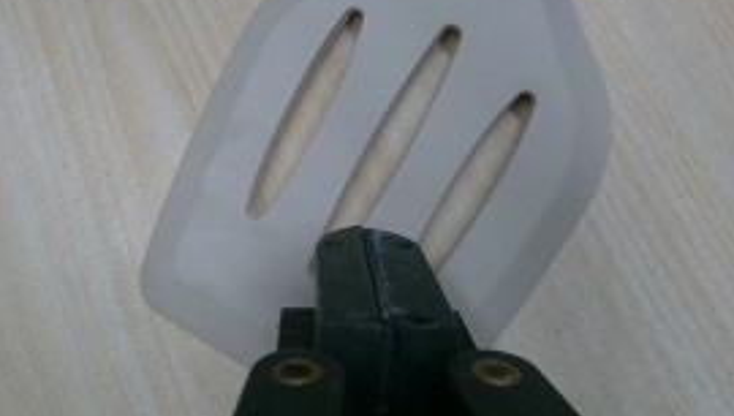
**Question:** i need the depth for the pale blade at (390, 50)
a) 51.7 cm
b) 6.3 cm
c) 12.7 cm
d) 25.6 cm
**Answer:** c

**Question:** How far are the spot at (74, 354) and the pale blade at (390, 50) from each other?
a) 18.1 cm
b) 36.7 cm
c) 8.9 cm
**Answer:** c

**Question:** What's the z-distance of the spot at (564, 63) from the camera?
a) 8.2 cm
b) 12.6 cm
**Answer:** b

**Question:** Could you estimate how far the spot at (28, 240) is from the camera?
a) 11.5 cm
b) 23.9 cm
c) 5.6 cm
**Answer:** a

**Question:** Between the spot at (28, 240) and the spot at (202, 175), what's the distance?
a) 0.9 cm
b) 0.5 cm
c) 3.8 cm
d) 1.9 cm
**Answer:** c

